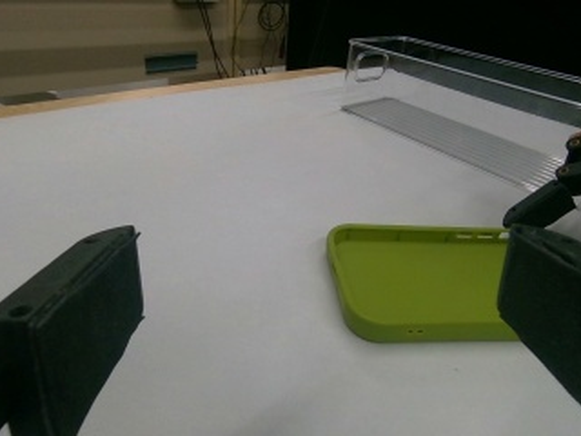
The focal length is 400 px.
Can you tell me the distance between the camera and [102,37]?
1.284 metres

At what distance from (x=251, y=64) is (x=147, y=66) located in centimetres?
46.7

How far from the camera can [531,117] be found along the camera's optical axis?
1.027 ft

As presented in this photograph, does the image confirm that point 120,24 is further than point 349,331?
Yes

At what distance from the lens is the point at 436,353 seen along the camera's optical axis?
0.580 ft

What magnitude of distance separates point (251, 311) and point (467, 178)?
23.3 cm

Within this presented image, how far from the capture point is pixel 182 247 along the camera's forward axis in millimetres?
219

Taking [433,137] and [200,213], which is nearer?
[200,213]

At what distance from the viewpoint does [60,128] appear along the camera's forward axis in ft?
1.103

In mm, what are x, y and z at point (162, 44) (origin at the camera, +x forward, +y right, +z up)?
(1422, -469, 635)

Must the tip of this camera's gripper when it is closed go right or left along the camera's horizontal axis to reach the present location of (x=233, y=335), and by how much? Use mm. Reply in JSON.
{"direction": "left", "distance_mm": 31}

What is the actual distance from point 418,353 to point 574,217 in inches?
7.92

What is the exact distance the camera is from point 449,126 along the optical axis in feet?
1.185

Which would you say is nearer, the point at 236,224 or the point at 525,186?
the point at 236,224

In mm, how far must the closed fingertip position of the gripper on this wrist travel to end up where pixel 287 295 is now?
89

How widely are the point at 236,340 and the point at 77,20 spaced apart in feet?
4.597

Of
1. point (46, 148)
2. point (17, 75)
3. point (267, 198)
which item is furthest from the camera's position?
point (17, 75)

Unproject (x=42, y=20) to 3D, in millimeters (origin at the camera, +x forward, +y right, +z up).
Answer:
(1154, -748, 594)

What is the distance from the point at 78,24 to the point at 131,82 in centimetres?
25.1

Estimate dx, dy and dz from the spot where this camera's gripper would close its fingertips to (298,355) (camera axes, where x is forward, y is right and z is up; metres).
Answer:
(0.054, -0.002, -0.051)

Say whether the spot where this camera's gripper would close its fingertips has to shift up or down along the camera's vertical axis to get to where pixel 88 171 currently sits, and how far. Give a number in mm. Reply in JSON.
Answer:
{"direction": "up", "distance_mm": 41}

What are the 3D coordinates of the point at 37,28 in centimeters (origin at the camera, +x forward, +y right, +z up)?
(115.6, -76.6, 57.4)

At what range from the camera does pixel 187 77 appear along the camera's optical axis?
5.105ft

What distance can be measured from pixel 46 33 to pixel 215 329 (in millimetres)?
1380

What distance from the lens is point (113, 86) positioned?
139.0cm

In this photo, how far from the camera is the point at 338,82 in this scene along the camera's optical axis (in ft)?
1.805

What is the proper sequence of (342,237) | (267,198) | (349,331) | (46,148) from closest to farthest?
(349,331)
(342,237)
(267,198)
(46,148)
